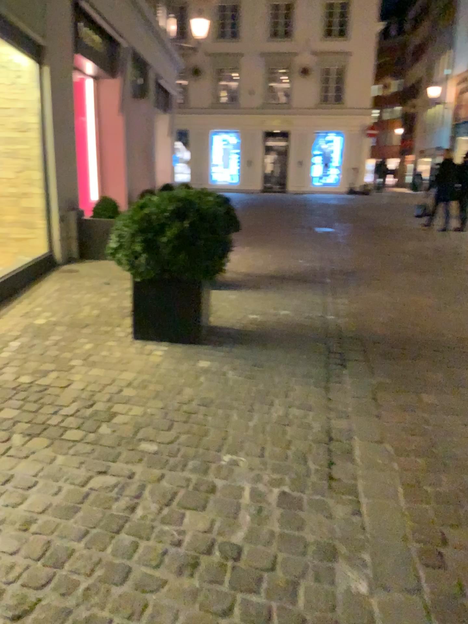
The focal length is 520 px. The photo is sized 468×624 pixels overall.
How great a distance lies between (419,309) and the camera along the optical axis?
15.0 feet

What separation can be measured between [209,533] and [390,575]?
601 millimetres

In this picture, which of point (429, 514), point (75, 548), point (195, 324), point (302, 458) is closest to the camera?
point (75, 548)

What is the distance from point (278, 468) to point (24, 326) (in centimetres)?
241

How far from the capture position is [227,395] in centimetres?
289

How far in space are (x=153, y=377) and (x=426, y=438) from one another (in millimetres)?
1507

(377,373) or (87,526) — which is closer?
(87,526)

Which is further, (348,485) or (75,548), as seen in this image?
(348,485)

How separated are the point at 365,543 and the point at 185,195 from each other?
2.52 m

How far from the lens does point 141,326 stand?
3643 millimetres

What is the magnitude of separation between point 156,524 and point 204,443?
59cm

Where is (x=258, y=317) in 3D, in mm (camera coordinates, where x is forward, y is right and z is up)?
(4320, 210, -97)

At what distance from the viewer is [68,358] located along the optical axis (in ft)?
10.6

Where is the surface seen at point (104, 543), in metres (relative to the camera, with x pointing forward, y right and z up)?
(1.70, -0.42, -0.78)

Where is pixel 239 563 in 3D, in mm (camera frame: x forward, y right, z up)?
(1672, 19, -828)

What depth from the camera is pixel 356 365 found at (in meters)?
3.37

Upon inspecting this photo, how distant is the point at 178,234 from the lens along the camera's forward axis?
10.8 ft

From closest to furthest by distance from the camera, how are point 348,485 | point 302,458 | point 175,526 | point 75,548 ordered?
point 75,548
point 175,526
point 348,485
point 302,458

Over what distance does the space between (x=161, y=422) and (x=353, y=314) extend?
240 cm

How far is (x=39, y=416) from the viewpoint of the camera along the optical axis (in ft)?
8.22

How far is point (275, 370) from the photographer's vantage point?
3.27 m

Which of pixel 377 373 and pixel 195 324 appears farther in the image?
pixel 195 324

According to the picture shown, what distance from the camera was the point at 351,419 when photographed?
268cm
